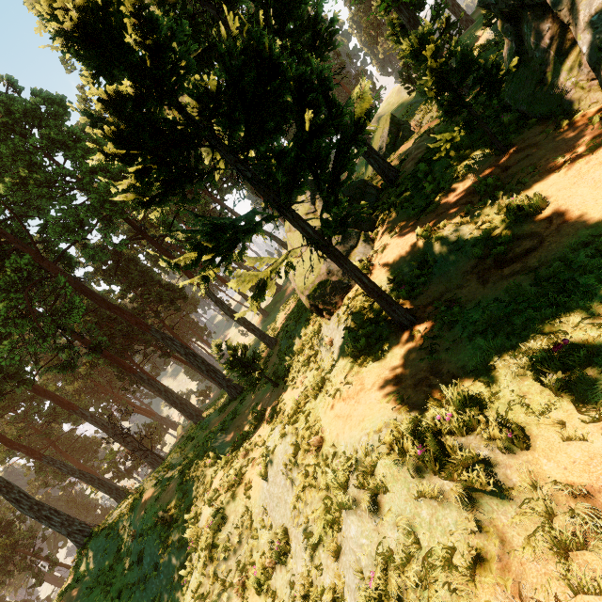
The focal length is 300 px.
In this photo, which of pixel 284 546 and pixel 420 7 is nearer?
pixel 284 546

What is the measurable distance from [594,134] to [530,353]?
4984 millimetres

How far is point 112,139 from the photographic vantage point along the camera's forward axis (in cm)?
467

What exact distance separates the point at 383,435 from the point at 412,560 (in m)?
1.58

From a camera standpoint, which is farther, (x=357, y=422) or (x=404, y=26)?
(x=404, y=26)

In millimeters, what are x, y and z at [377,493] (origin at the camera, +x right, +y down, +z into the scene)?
(931, 2337, 3656)

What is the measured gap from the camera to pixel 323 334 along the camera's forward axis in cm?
1141

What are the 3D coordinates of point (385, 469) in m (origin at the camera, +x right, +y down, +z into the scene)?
(1.04, 2.09, 3.73)

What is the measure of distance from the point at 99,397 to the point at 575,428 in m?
72.6

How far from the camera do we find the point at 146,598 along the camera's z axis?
11.6m

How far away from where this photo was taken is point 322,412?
691cm

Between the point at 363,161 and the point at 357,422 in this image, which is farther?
the point at 363,161

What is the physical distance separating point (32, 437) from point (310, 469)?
71.4 meters

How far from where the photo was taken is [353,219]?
11.1m

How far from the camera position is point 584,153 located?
5.50 metres

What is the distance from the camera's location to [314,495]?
19.3ft

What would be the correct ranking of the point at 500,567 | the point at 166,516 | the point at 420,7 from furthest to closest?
the point at 420,7 → the point at 166,516 → the point at 500,567

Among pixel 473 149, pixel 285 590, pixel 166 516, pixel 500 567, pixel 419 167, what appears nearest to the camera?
pixel 500 567

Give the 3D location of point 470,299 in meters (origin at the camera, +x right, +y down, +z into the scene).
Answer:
(3.27, -0.03, 5.79)

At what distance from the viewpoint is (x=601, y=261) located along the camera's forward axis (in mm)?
4129

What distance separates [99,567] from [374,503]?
18480 millimetres

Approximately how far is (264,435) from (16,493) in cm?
1508

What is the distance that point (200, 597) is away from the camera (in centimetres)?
811
